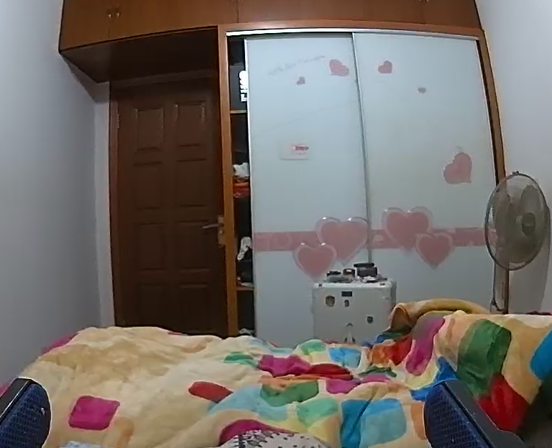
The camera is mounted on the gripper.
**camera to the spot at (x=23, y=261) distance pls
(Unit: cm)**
~197.8 cm

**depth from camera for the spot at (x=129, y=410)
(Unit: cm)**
~72.2 cm

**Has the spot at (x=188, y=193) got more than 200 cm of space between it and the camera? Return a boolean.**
True

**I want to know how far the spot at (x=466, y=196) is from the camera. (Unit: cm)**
~230.0 cm

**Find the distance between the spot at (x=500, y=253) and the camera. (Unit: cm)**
~177.2 cm

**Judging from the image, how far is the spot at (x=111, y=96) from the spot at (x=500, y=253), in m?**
~2.731 m

